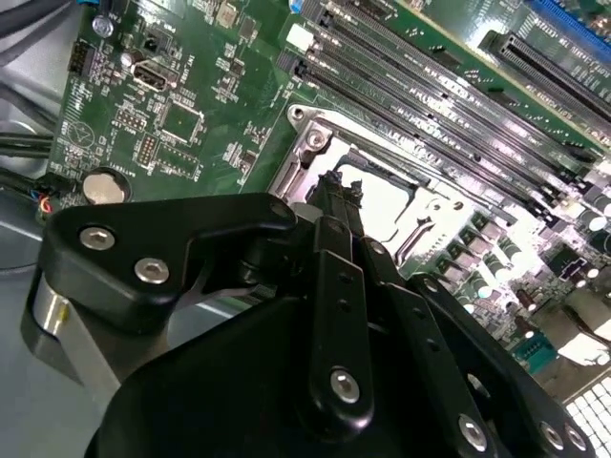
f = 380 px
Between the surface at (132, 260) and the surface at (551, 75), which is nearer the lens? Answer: the surface at (132, 260)
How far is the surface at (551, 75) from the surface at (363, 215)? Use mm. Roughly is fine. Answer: 98 mm
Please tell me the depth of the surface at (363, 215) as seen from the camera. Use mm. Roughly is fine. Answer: 188 mm
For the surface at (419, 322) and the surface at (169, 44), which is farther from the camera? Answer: the surface at (169, 44)
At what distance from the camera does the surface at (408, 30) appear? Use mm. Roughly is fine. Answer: 140 mm
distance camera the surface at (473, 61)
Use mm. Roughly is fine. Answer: 136 mm
